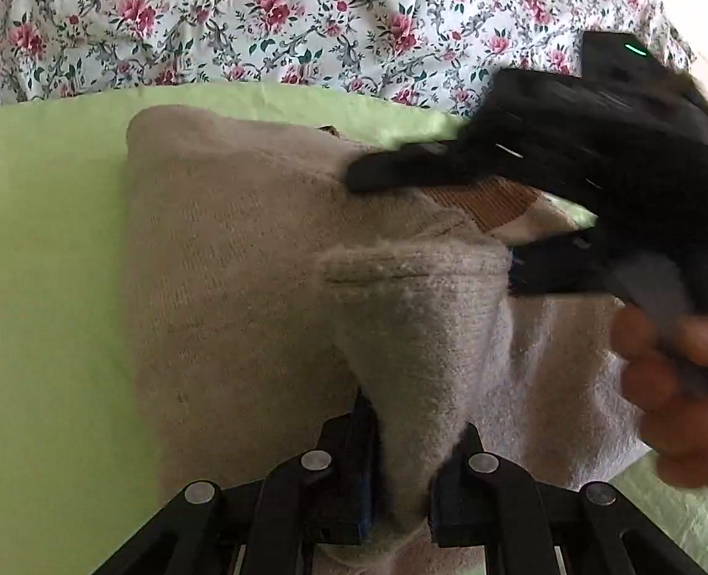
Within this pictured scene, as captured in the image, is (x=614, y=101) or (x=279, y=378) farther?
(x=279, y=378)

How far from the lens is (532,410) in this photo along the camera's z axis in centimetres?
18.0

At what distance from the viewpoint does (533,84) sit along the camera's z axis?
91 millimetres

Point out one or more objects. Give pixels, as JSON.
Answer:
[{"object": "green bed sheet", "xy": [4, 257]}, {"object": "brown ribbed band", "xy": [495, 201]}, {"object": "beige knitted garment", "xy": [234, 270]}]

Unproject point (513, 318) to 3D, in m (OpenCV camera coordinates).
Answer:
(0.096, 0.019, 0.219)

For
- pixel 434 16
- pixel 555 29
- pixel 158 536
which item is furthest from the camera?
pixel 555 29

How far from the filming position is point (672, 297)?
9.2 centimetres

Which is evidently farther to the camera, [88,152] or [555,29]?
[555,29]

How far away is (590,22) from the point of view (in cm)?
41.4

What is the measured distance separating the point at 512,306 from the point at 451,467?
16.8 centimetres

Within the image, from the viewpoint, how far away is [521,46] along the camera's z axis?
1.358ft

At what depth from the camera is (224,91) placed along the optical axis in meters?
0.35

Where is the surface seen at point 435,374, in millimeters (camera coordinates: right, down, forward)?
(17, 19, 80)

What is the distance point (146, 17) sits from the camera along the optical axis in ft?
0.91

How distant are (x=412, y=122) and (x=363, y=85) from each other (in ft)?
0.26

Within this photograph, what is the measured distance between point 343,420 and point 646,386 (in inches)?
3.88

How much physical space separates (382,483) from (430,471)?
1.3cm

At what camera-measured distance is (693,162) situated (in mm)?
73
